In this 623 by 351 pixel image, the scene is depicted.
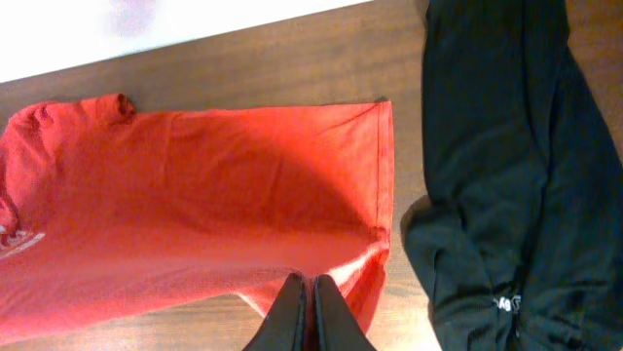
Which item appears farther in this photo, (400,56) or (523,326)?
(400,56)

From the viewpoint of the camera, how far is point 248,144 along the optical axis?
0.463 m

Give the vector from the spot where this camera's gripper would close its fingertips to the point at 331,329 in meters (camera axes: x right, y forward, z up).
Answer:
(0.005, -0.034, 0.005)

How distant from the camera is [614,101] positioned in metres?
0.394

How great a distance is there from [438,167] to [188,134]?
365mm

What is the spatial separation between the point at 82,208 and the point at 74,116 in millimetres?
152

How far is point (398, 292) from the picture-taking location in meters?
0.410

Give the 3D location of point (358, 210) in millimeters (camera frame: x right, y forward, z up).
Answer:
(67, 421, -47)

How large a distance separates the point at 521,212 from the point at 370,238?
0.617 feet

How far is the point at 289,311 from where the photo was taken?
68 mm

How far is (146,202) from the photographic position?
0.477 m

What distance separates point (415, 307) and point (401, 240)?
8.6 cm

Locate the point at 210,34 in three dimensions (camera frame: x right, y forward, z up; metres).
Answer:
(-0.155, 0.499, 0.222)

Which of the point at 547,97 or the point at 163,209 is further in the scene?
the point at 163,209

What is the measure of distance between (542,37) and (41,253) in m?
0.767

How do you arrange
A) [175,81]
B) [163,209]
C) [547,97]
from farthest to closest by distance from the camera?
[175,81]
[163,209]
[547,97]

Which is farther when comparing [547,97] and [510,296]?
[547,97]

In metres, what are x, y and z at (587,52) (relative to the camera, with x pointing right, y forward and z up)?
(0.363, 0.408, 0.159)

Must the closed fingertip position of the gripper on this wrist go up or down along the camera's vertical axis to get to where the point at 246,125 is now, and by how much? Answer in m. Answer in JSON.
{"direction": "up", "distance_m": 0.108}

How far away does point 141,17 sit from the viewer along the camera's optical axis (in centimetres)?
43.9

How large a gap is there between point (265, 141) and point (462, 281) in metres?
0.317

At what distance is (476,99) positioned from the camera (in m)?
0.412

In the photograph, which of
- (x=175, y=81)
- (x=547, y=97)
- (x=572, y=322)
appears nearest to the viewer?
(x=572, y=322)

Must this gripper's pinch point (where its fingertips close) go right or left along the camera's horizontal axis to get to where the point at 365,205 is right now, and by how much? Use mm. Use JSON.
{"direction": "right", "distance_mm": 76}

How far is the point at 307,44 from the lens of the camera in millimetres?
475

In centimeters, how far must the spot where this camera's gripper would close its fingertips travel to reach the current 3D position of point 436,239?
34.5

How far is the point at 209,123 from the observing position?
48.0 cm
